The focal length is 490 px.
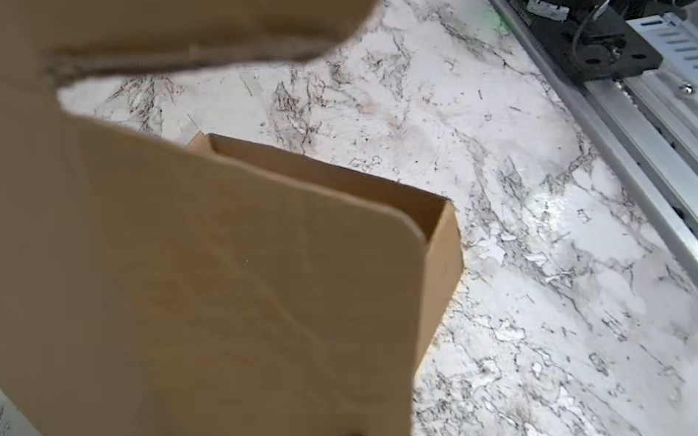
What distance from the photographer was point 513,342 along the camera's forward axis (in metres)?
0.288

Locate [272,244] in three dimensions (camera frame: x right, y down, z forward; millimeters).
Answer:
(-12, 4, 73)

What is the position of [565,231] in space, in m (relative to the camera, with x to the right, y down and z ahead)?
(0.124, 0.005, 0.338)

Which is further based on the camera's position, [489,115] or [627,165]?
[489,115]

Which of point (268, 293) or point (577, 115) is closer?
point (268, 293)

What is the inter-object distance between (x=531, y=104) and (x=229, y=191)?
1.271 feet

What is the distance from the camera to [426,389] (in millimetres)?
265

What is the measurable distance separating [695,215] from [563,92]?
0.123 metres

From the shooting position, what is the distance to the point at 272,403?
0.092 m

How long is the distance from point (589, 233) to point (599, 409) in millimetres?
105

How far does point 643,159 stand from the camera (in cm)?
38.5

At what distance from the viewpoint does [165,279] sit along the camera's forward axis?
8.4 cm

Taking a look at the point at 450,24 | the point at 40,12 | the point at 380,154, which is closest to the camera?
the point at 40,12

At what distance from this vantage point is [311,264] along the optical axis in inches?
2.87

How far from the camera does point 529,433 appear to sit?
260mm

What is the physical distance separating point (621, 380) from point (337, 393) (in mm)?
240

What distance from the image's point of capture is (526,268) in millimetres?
318

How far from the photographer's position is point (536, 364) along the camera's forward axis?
28.2cm

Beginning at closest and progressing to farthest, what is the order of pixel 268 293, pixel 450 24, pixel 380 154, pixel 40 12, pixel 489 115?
pixel 40 12 < pixel 268 293 < pixel 380 154 < pixel 489 115 < pixel 450 24

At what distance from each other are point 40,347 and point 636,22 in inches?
20.90

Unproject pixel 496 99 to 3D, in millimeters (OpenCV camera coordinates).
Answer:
(109, -88, 418)

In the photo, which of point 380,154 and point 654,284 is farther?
point 380,154

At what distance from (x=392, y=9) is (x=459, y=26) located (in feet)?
0.214
